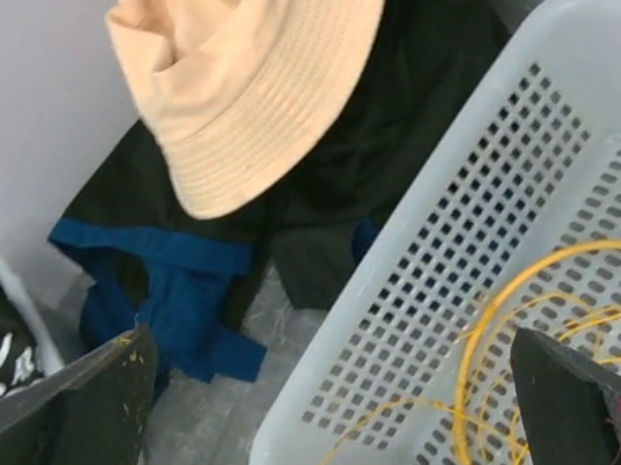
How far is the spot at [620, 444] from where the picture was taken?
9 centimeters
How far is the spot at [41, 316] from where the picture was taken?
53 centimeters
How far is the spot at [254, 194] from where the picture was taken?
44 centimeters
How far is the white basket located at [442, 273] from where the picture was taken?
38 centimeters
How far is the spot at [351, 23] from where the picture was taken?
40 centimeters
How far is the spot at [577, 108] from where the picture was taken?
39 centimeters
